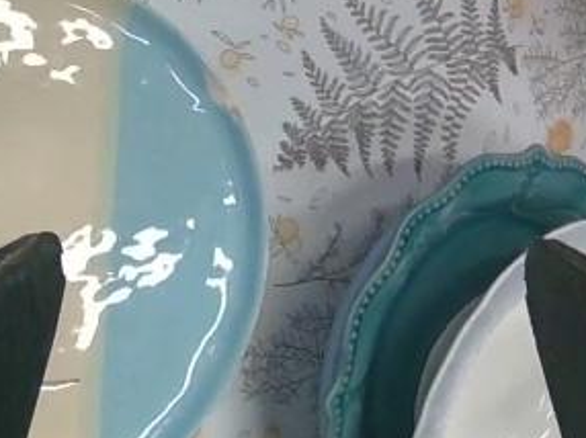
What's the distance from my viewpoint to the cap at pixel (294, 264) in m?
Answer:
no cap in view
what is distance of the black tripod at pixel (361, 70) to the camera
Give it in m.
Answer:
can't see any black tripod
